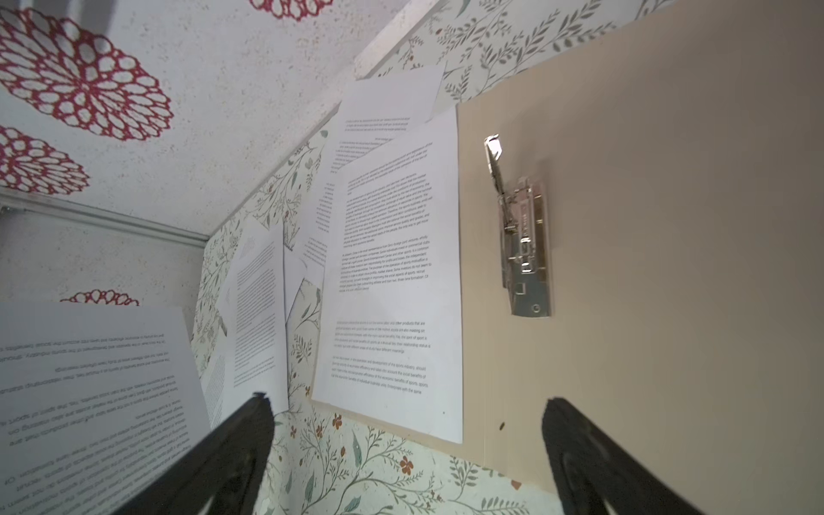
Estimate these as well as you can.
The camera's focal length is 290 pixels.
Is the horizontal gap from the bare tan folder to the left edge bigger than half the image width? yes
Facing the lens head-on, would the bare tan folder be off to your left or right? left
